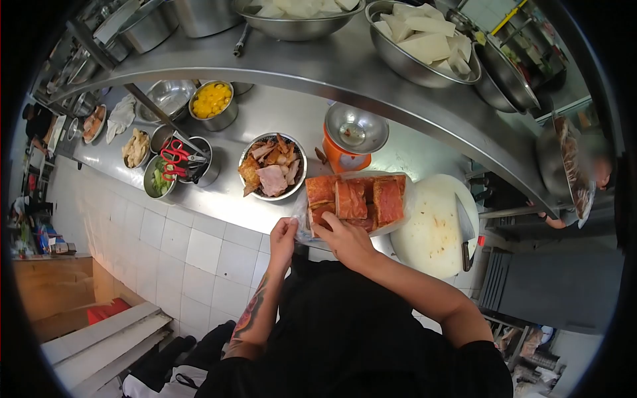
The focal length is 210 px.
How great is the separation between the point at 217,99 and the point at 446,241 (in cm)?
93.8

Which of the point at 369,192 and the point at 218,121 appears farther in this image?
the point at 218,121

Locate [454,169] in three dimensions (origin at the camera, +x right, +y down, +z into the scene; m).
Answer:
(0.580, -0.150, 0.734)

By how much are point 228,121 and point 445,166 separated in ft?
2.927

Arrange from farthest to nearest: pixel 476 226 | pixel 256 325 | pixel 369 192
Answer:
pixel 476 226 > pixel 369 192 > pixel 256 325

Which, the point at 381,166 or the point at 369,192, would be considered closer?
the point at 369,192

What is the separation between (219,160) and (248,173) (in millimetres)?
209

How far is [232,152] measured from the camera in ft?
2.291

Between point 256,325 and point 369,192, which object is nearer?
point 256,325

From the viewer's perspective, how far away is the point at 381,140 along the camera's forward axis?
534 mm

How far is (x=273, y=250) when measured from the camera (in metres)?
0.513

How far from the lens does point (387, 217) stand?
1.648ft

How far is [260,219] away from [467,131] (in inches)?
24.39

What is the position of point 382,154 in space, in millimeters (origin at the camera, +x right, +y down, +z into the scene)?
(234, -184, 720)

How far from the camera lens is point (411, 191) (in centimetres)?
51.8

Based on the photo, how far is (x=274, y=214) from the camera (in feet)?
2.168

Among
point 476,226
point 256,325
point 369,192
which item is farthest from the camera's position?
point 476,226

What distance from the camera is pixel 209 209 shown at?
655mm

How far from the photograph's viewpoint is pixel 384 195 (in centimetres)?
50.0

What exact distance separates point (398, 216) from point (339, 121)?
30.7cm

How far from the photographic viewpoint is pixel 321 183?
1.725 feet

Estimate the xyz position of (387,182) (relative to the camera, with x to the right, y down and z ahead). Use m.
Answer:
(0.171, -0.055, 0.496)

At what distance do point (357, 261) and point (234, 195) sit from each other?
464 mm
